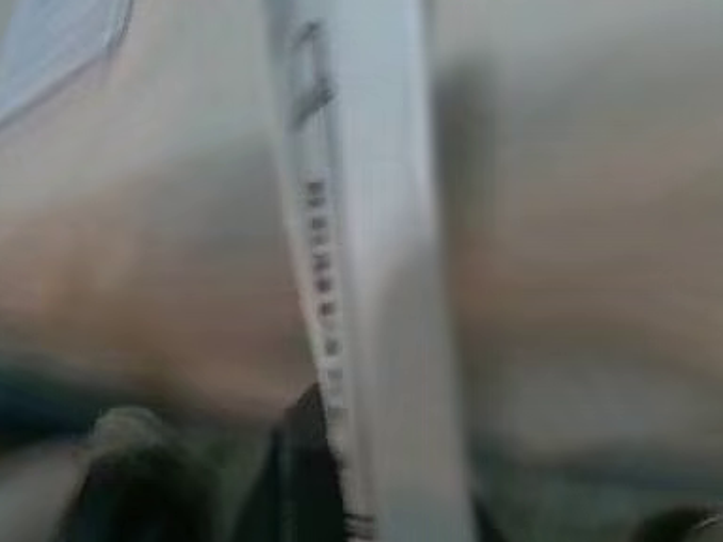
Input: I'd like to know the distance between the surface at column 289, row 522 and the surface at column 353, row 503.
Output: 0.6 cm
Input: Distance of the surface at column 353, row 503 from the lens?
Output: 6.8 cm
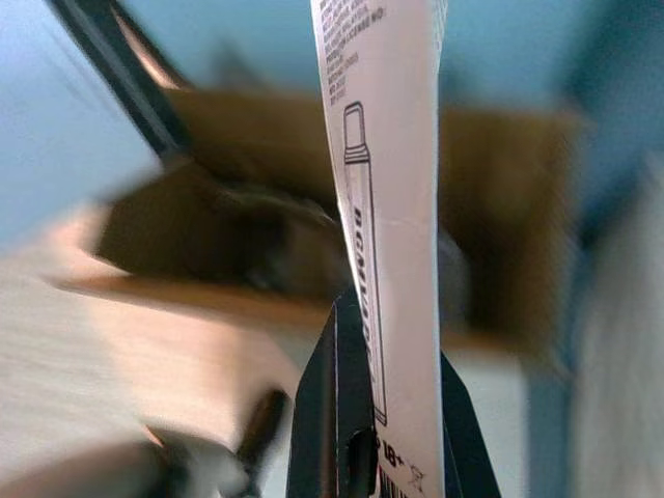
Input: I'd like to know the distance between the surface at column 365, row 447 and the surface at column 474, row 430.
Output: 1.8 cm
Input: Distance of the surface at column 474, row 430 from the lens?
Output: 6.8 cm
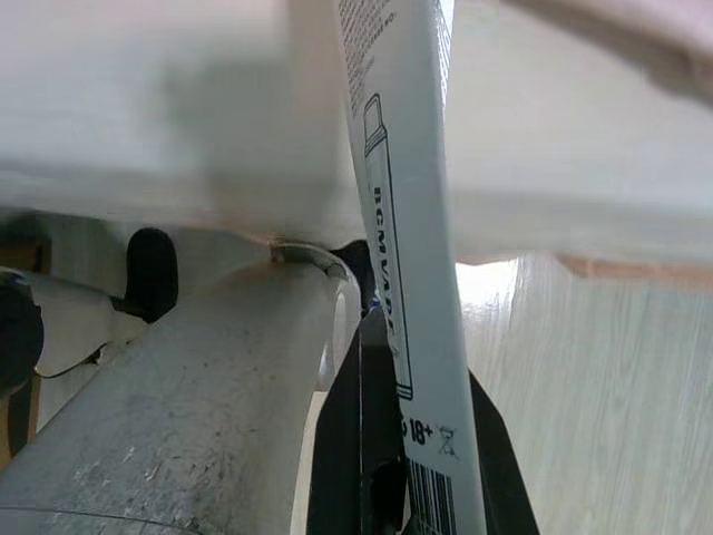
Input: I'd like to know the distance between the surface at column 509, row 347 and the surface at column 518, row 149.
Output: 51.4 cm
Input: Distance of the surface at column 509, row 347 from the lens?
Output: 61.1 cm
